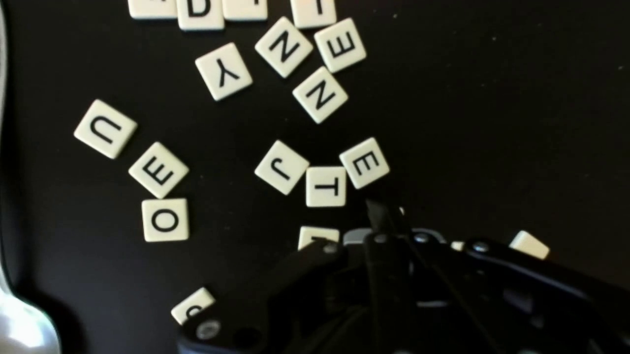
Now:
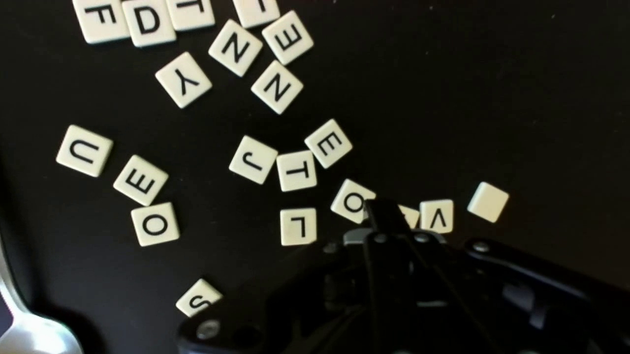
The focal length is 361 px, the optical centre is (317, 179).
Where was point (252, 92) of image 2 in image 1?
[293, 95]
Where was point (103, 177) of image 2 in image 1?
[120, 160]
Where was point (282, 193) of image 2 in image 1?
[307, 208]
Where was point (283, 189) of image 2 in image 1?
[308, 203]
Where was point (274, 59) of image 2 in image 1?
[323, 65]
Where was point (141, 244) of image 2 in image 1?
[147, 239]
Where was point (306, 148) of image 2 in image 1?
[340, 164]
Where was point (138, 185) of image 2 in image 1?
[155, 174]
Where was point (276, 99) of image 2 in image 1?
[317, 107]
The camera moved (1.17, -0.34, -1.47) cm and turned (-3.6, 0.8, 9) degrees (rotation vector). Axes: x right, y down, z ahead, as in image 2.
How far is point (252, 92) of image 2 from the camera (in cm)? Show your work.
Same point in image 1: (293, 95)
Lens distortion: small
With the camera's turn undone = (293, 95) rotated by (3.6, -0.8, -9) degrees = (273, 76)
Parallax in x = 273 - 252 = 21 px
Pixels from centre = 273 - 317 = -44 px
Depth = (focal length * move right - pixels from centre * move ahead) / parallax = (361 * 1.17 - (-44) * (-1.47)) / 21 = (422.37 - 64.68) / 21 = 357.69 / 21 = 17.0 cm
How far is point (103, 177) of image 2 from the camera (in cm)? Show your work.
Same point in image 1: (120, 160)
Lens distortion: small
With the camera's turn undone = (120, 160) rotated by (3.6, -0.8, -9) degrees = (111, 169)
Parallax in x = 111 - 103 = 8 px, too small to triangulate
Estimated depth: about 17.1 cm
